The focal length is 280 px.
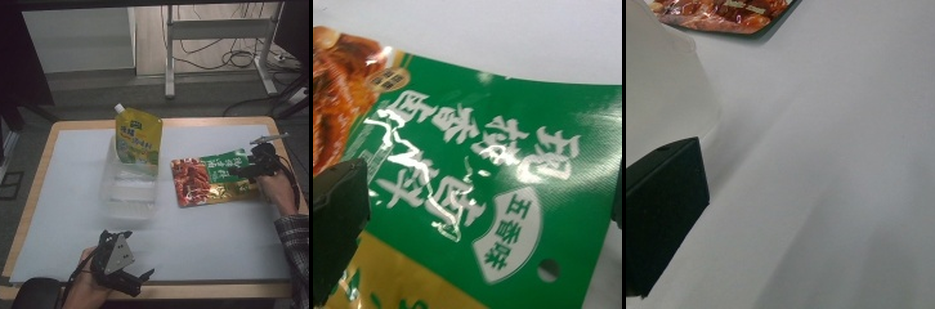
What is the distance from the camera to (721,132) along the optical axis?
0.196 metres

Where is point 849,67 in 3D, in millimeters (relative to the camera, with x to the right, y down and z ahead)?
(51, -64, 200)

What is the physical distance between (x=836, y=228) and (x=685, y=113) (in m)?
0.111

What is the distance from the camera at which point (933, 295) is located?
10.7 cm

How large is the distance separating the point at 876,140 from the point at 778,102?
0.075m

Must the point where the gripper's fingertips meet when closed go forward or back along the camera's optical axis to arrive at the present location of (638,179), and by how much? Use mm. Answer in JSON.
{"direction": "back", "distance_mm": 38}

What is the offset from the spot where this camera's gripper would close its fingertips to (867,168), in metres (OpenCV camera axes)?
(0.021, 0.005, 0.041)

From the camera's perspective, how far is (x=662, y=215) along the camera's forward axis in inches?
2.95

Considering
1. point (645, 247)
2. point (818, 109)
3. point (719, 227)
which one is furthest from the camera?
point (818, 109)

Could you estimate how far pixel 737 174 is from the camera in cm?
17.2

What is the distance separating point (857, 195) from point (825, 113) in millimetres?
62

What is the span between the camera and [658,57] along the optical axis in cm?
14.7

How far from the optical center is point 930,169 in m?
0.139

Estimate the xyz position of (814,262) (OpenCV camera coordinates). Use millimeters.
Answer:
(16, 51, 130)

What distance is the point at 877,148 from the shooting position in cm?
15.5

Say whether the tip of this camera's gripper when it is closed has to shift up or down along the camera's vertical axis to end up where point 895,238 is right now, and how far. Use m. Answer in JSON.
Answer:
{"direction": "down", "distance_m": 0.038}

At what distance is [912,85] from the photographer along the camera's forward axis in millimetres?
174

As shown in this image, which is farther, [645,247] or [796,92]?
[796,92]

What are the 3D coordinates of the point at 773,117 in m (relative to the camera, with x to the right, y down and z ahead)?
(-0.004, -0.025, 0.191)

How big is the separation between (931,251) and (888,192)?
0.035 metres

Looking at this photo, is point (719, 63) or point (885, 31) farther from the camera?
point (719, 63)

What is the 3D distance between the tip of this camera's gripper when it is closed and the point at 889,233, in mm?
47

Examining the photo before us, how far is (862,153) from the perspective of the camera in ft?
0.511

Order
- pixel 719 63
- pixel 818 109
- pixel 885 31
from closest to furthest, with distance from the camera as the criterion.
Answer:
pixel 818 109 < pixel 885 31 < pixel 719 63

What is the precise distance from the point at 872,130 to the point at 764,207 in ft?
0.254

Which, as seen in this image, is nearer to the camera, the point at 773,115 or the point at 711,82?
the point at 773,115
